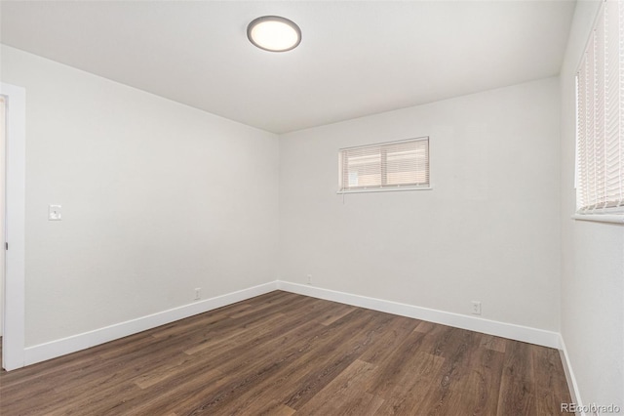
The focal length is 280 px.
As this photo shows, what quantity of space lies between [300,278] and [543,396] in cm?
318

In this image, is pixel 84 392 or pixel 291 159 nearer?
pixel 84 392

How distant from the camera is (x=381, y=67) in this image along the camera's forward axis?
2600 millimetres

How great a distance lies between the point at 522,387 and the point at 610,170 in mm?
1768

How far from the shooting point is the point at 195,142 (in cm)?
366

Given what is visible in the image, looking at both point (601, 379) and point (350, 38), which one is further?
point (350, 38)

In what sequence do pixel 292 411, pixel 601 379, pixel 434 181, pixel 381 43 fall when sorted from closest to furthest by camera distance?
pixel 601 379, pixel 292 411, pixel 381 43, pixel 434 181

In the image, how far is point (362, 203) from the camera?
13.0ft

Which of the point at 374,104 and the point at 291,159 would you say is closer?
the point at 374,104

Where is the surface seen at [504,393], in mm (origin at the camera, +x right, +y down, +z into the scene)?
(1379, 1323, 2033)

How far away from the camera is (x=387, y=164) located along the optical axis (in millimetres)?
3799

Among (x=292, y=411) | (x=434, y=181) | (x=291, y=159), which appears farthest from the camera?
(x=291, y=159)

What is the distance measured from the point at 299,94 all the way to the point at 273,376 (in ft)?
9.12

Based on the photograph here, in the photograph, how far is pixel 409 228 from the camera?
11.7 feet

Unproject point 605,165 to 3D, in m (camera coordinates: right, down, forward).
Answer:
(1.29, -0.19, 1.25)

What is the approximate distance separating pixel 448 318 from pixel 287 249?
2.57 metres

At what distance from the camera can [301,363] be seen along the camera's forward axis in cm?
244

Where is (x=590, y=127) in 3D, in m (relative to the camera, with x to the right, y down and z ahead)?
(1.54, -0.44, 1.57)

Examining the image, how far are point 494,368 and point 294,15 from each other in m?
3.12

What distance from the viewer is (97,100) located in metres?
2.80

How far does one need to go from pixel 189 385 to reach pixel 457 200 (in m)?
3.14

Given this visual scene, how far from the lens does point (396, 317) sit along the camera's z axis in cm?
350

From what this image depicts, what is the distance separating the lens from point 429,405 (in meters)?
1.90
